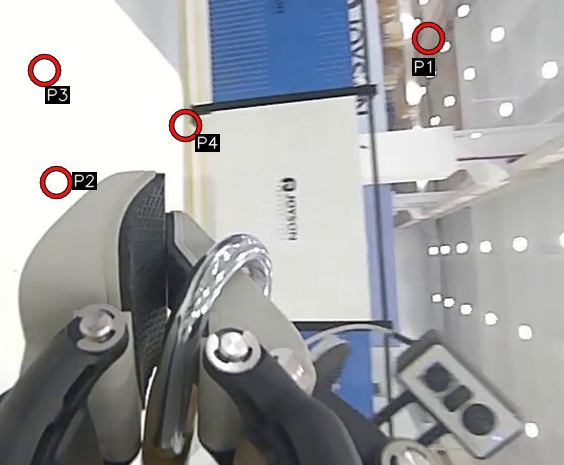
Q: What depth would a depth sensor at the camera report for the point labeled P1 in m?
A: 7.48 metres
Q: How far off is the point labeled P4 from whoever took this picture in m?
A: 3.25 metres
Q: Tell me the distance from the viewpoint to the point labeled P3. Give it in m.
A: 0.34 metres
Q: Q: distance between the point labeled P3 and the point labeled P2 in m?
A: 0.08 metres
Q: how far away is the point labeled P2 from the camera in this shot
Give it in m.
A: 0.36 metres
